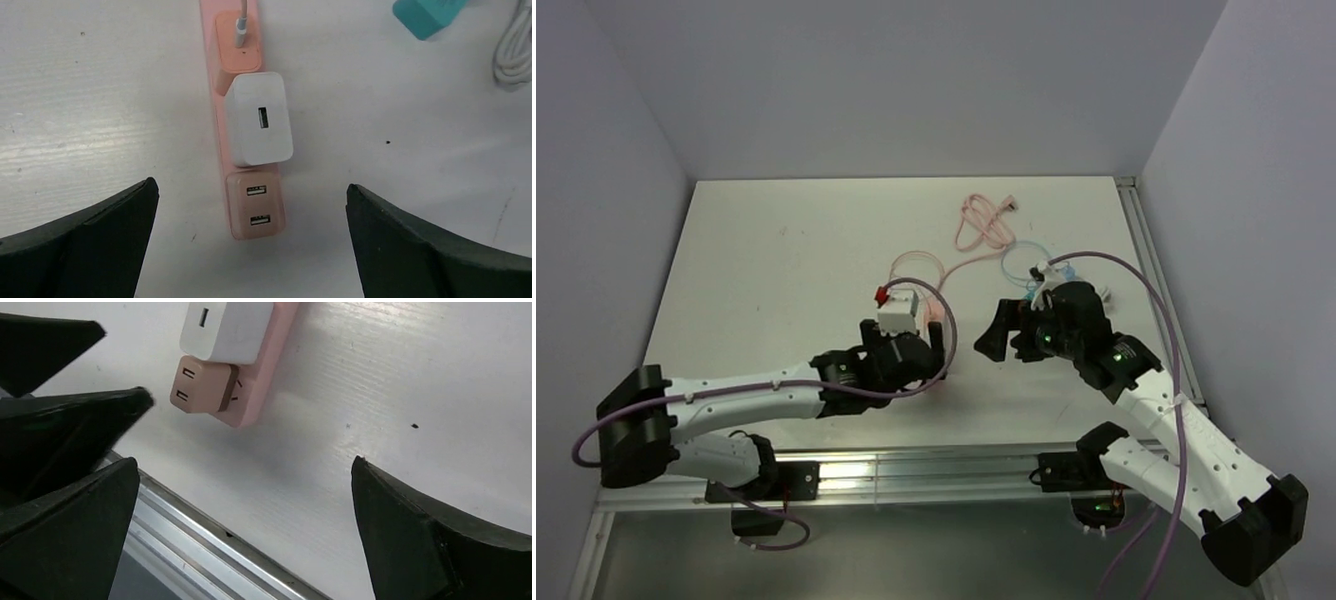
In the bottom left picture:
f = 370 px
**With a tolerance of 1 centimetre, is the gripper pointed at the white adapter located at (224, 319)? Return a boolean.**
False

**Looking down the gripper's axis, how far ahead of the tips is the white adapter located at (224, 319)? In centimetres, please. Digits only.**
12.6

